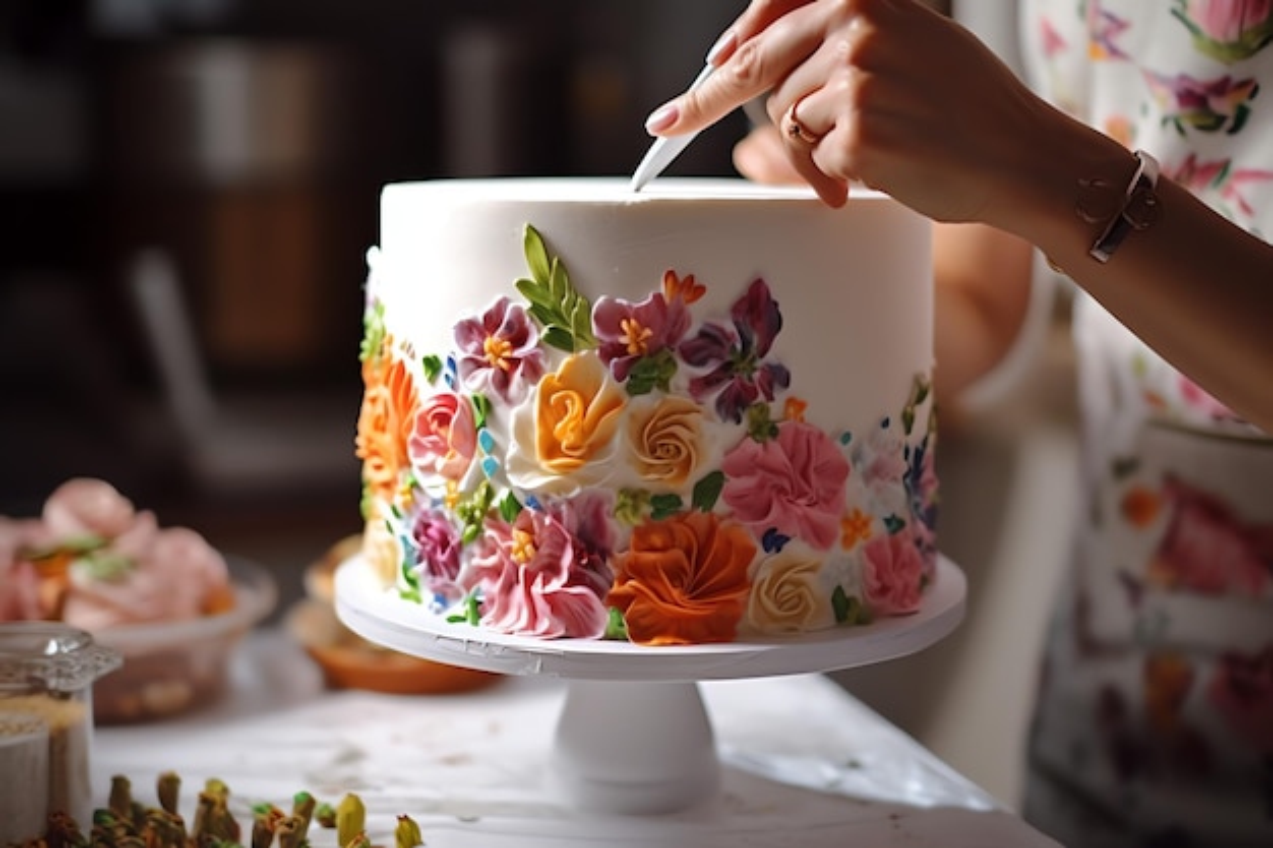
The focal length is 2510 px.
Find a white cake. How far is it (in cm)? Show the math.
Pixel: (647, 407)
Edge pixels: (367, 387), (932, 428)
Size in pixels = sqrt((932 - 367)^2 + (428 - 387)^2) = 566 px
Actual size ≈ 22.8 cm
Distance = focal length * actual size / size in pixels = 2510 * 22.8 / 566 = 101.1 cm
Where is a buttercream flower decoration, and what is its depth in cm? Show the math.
Pixel: (385, 426)
Edge pixels: (365, 513), (391, 354)
Size in pixels = sqrt((391 - 365)^2 + (513 - 354)^2) = 161 px
Actual size ≈ 6.8 cm
Distance = focal length * actual size / size in pixels = 2510 * 6.8 / 161 = 106.0 cm
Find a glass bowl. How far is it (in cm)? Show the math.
Pixel: (179, 655)
Edge pixels: (96, 718), (275, 584)
Size in pixels = sqrt((275 - 96)^2 + (718 - 584)^2) = 224 px
Actual size ≈ 10.7 cm
Distance = focal length * actual size / size in pixels = 2510 * 10.7 / 224 = 119.9 cm
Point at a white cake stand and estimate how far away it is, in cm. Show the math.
Pixel: (635, 686)
Edge pixels: (342, 619), (940, 637)
Size in pixels = sqrt((940 - 342)^2 + (637 - 619)^2) = 598 px
Actual size ≈ 25.8 cm
Distance = focal length * actual size / size in pixels = 2510 * 25.8 / 598 = 108.3 cm
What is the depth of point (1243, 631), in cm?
114.3
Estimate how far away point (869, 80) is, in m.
0.931
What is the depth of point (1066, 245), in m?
0.951
